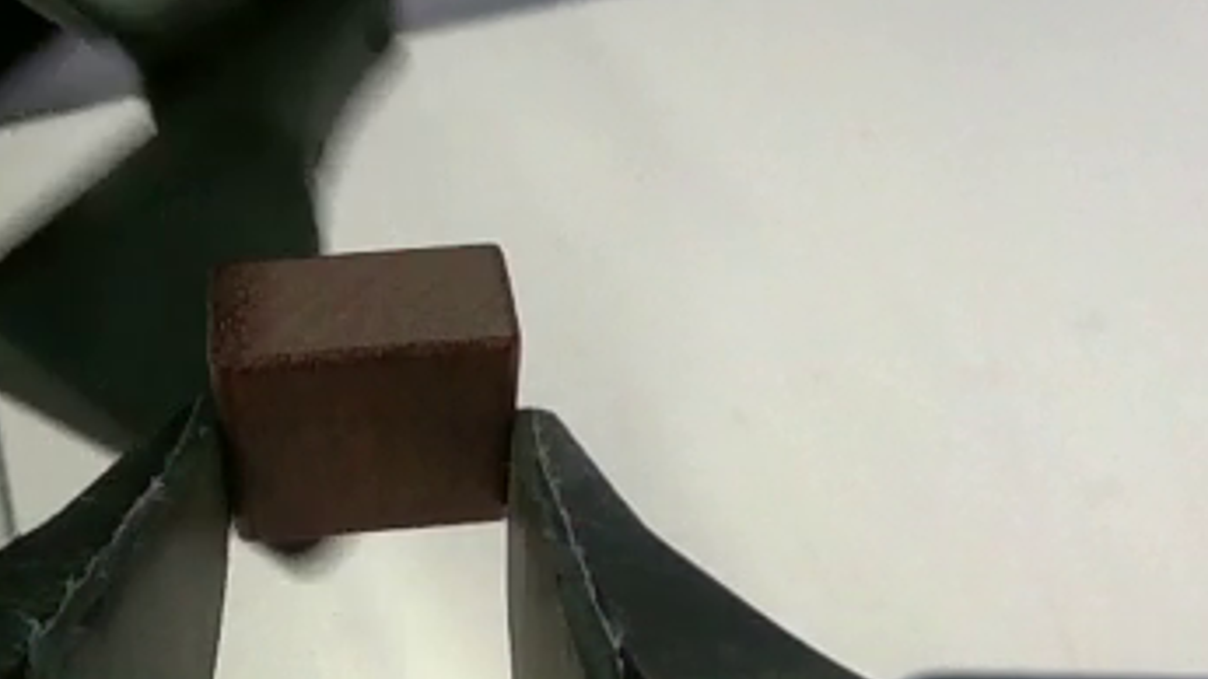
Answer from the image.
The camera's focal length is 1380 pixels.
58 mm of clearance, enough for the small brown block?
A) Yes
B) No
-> A
